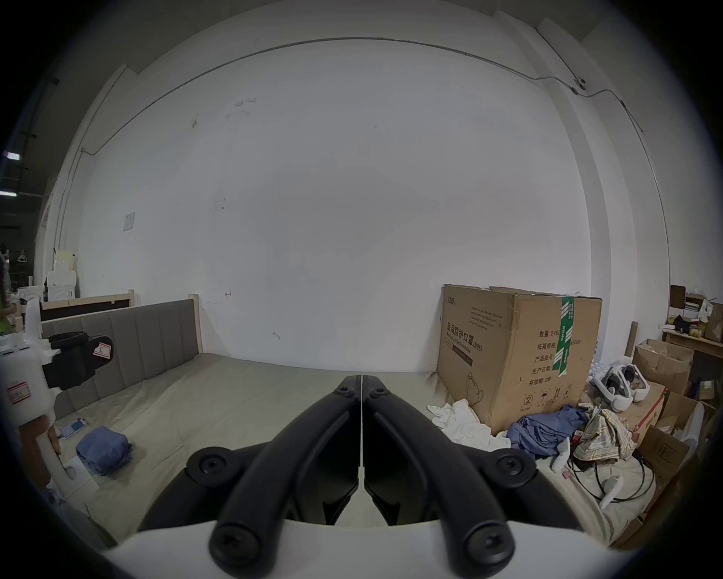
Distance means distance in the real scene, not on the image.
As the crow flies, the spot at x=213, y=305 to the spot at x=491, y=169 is 196.7cm.
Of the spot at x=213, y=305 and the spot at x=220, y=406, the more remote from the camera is the spot at x=213, y=305.
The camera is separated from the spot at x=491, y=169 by 105.9cm.
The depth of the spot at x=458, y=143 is 105.5cm.
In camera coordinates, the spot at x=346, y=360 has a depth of 115.2cm.
